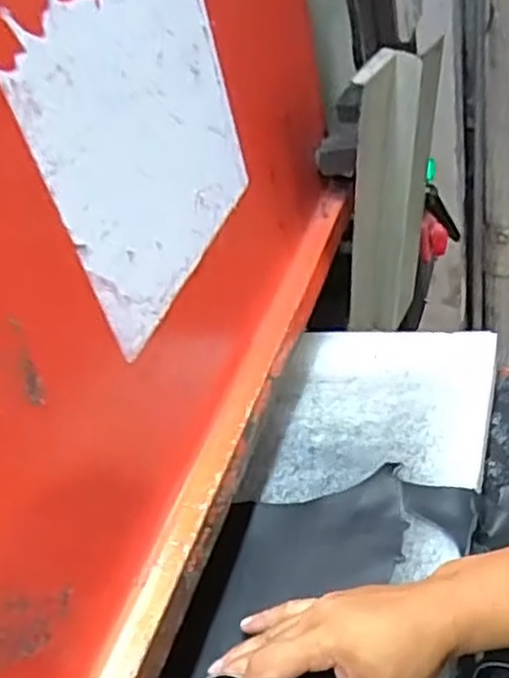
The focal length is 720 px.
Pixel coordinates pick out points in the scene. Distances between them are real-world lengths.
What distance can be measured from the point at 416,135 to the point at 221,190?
1.068 ft

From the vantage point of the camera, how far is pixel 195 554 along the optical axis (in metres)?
0.451

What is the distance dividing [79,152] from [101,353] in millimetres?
97

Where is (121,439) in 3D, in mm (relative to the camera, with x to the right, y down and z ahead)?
(-76, 62, 438)

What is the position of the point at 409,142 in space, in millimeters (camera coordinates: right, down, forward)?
(167, -194, 807)

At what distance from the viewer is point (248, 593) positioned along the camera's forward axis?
0.502m

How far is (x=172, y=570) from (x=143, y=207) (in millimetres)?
216

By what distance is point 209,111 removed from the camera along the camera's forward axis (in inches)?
22.52

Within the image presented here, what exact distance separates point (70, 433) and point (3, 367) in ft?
0.186

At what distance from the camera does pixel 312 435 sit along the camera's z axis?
24.62 inches

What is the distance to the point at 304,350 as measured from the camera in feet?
2.402

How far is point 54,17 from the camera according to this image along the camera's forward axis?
408 millimetres

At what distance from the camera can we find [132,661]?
382 mm

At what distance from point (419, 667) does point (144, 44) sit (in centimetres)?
39.1

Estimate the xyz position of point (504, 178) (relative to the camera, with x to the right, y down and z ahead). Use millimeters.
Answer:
(624, -383, 1857)

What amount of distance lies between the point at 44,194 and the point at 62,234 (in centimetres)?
1.9

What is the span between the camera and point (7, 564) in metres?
0.335

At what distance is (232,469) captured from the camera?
20.25 inches
